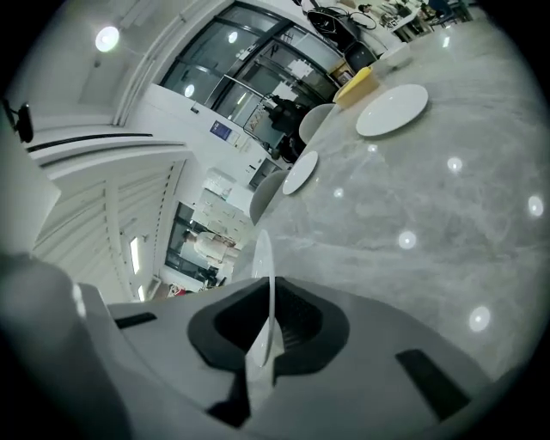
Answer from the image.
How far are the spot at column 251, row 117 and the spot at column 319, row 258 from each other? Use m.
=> ~3.228 meters
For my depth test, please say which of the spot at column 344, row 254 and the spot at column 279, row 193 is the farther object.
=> the spot at column 279, row 193
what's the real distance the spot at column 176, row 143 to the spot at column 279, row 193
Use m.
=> ~3.171 meters
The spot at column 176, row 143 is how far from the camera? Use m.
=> ~2.225 meters
